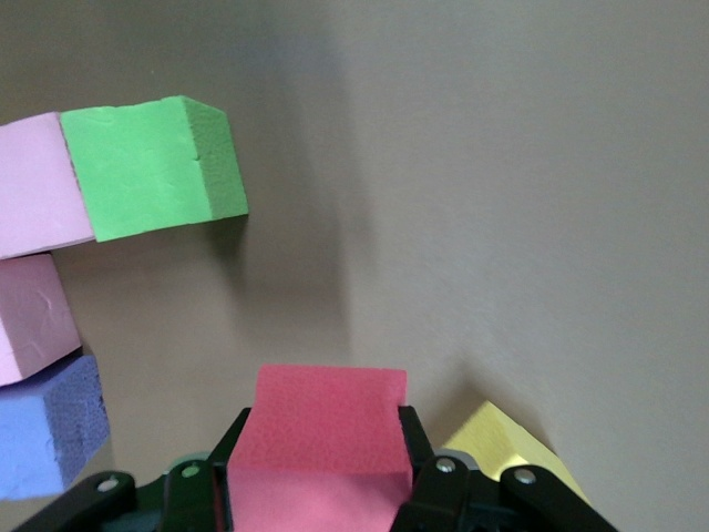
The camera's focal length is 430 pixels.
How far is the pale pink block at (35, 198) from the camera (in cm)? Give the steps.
True span ≈ 6.0 cm
Endpoints: (17, 121), (47, 248)
Span in pixels = √((47 - 17)² + (248 - 121)²) = 130 px
Distance = focal length · true span / span in pixels = 430 · 6.0 / 130 = 19.8 cm
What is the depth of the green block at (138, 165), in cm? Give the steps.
True span ≈ 8.0 cm
Endpoints: (78, 177), (233, 148)
Span in pixels = √((233 - 78)² + (177 - 148)²) = 158 px
Distance = focal length · true span / span in pixels = 430 · 8.0 / 158 = 21.8 cm
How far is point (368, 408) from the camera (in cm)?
14.3
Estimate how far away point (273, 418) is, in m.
0.14
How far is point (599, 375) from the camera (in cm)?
27.4
